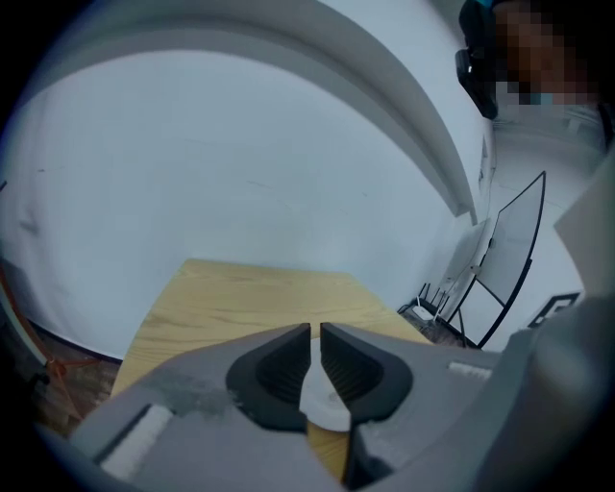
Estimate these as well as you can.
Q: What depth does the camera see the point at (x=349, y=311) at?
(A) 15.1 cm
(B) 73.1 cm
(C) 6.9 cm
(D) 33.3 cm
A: D
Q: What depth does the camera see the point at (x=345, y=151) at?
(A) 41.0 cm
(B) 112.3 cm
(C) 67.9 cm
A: A
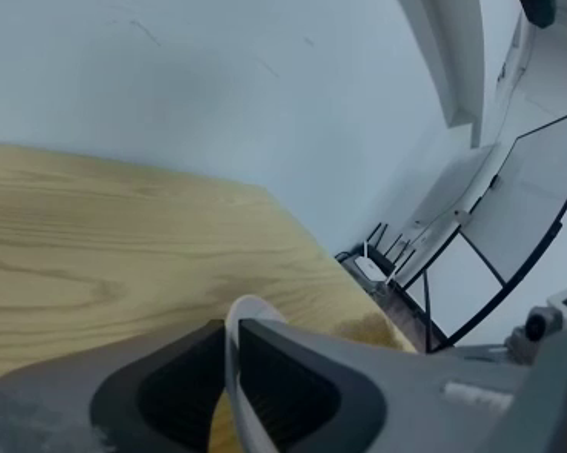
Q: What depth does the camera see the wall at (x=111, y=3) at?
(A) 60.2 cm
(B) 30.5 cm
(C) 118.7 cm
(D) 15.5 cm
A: D
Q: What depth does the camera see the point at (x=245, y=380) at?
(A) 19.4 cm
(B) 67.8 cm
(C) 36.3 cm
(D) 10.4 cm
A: D
